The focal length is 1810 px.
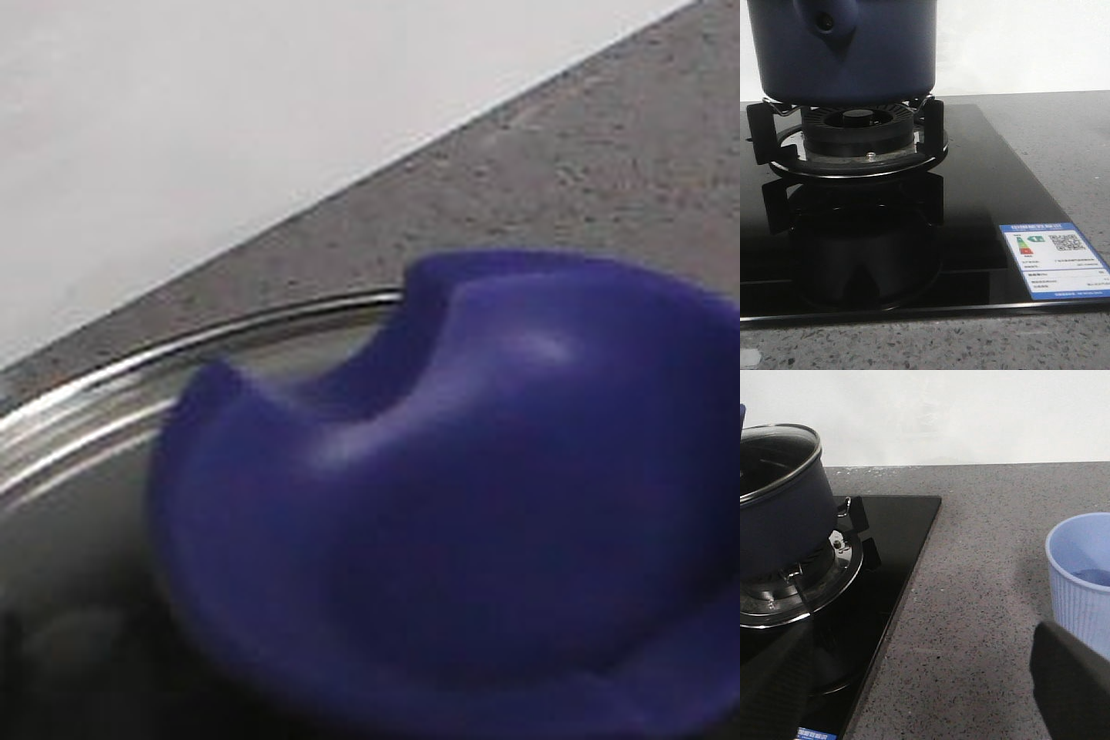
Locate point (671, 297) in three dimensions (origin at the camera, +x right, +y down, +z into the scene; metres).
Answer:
(0.031, -0.007, 0.184)

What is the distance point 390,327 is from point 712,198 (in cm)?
35.2

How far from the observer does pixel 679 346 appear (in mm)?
181

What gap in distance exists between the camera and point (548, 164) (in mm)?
542

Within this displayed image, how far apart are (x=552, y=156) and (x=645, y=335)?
369 mm

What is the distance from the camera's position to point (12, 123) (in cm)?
45.3

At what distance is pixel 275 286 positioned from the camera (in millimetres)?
504

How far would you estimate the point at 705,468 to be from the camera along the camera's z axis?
0.568 feet

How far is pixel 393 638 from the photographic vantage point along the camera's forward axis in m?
0.161

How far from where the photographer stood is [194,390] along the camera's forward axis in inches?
7.01

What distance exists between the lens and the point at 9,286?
477 mm

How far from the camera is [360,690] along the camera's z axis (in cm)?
15.1

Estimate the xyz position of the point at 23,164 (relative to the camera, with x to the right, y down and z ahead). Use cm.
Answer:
(-8.4, -5.1, 46.1)

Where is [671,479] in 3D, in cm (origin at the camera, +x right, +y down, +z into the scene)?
(2.9, 1.1, 17.3)
